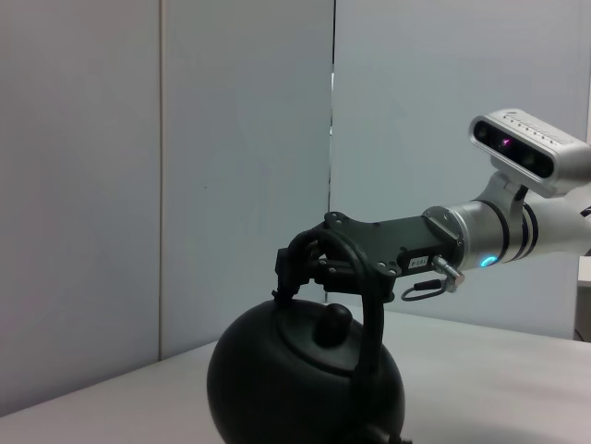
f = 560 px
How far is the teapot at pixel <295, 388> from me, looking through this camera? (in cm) approximately 31.2 cm
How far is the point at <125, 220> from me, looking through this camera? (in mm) approximately 613 mm
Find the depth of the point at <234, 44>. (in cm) approximately 74.3 cm
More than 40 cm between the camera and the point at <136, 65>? yes
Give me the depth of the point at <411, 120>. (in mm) approximately 907 mm
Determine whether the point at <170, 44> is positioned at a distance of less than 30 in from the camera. yes
